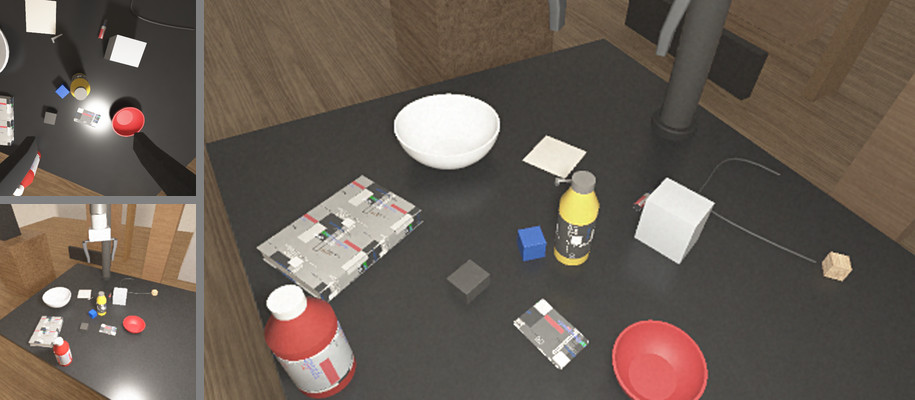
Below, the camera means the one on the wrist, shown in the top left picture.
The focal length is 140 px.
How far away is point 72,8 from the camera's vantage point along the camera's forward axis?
38.5 cm

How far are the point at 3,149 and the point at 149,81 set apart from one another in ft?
1.912

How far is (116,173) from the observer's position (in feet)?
1.974

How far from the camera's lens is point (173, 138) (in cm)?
58.2

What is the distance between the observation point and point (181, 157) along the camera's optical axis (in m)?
0.620

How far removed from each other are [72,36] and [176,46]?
0.322 meters

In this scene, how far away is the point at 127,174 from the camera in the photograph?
0.611 meters

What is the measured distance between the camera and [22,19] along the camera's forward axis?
1.222 feet

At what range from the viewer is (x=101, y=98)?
0.484 m

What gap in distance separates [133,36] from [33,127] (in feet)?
1.474

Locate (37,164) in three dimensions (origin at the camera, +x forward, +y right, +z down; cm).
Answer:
(47.9, -21.8, 23.9)

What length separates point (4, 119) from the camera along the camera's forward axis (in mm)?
429

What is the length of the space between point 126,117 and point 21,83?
0.377 metres

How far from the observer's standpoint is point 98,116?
0.504 m

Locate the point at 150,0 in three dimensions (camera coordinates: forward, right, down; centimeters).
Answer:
(41.3, 14.3, -27.4)

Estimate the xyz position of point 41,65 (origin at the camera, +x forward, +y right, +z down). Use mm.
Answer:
(419, -179, -101)
